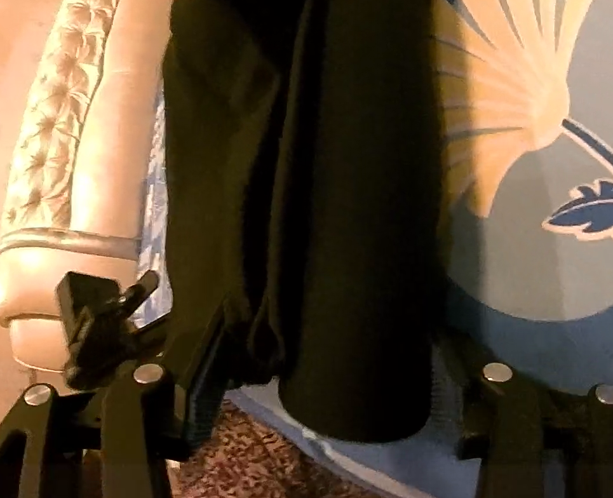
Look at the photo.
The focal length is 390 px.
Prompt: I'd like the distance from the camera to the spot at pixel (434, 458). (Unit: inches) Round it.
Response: I'd say 5 inches.

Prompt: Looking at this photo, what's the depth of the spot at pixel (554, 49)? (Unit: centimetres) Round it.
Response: About 8 centimetres from the camera.

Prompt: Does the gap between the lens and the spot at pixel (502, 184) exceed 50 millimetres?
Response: Yes.

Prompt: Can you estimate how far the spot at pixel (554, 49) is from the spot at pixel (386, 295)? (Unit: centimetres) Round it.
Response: Close to 8 centimetres.

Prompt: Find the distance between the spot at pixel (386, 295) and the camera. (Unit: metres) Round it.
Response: 0.10 metres from the camera.

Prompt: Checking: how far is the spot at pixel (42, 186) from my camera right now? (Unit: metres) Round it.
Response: It's about 1.16 metres away.

